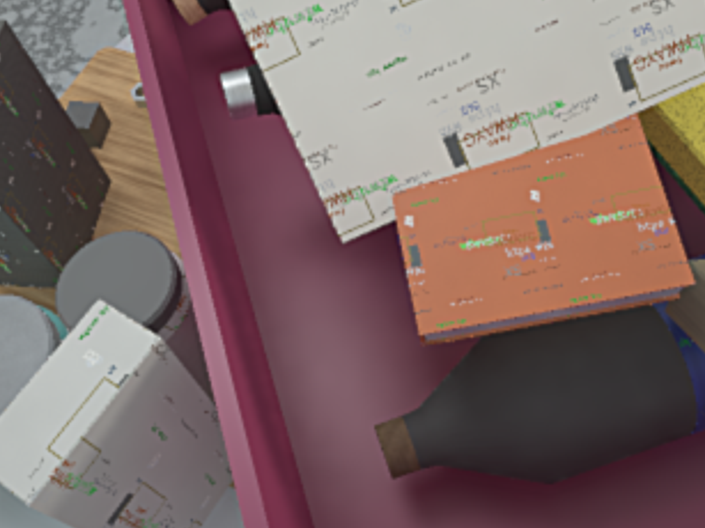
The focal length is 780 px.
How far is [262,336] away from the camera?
0.521 meters

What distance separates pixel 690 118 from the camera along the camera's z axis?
0.413m

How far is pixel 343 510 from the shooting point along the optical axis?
0.459m

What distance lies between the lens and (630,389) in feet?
1.282

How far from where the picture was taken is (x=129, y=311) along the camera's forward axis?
400 millimetres

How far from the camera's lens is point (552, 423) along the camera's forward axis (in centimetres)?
38.9

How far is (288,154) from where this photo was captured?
59.4 cm

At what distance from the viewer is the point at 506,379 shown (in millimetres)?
398
